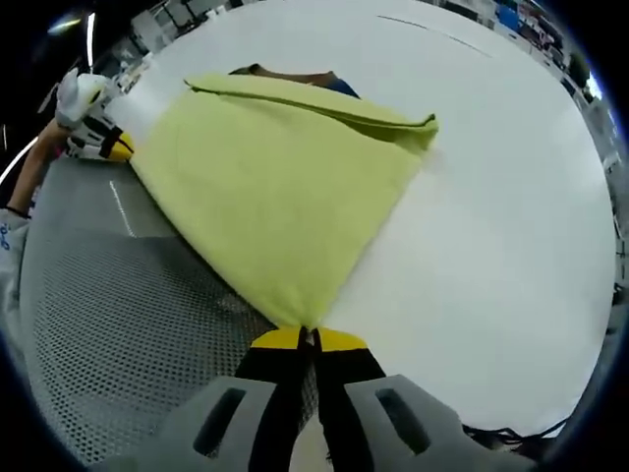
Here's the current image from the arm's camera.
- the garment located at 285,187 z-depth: 0.14 meters
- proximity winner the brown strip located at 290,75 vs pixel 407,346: pixel 407,346
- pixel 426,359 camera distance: 0.10 meters
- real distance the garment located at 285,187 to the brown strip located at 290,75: 0.17 meters
